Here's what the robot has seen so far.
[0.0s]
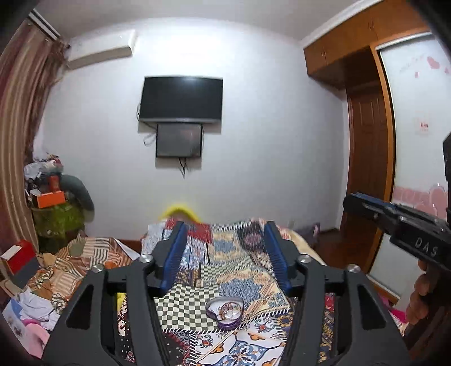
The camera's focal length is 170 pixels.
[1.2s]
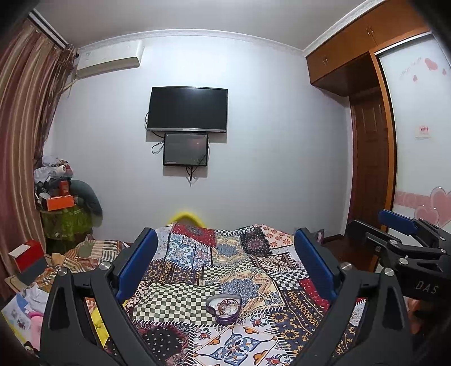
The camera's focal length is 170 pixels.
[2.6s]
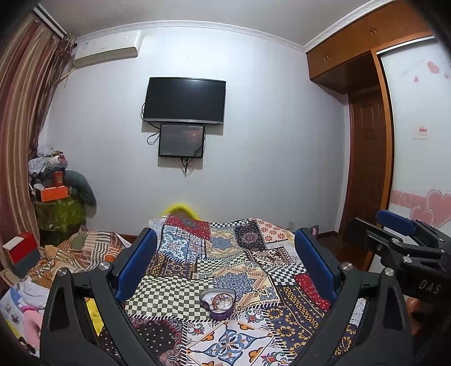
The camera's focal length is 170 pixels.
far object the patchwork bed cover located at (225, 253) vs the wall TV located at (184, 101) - the wall TV
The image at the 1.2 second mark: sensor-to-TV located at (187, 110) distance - 5 ft
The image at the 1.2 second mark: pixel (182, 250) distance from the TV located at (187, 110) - 4 ft
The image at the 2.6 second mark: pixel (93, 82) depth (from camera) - 4 ft
